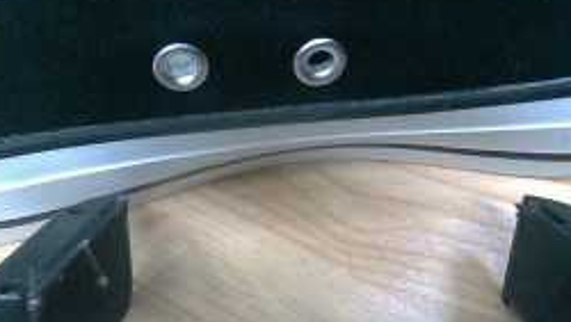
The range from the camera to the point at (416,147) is 5.2 inches.
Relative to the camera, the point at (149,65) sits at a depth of 3.6 inches.
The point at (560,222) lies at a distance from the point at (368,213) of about 2.3 inches.
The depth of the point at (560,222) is 3.5 inches.
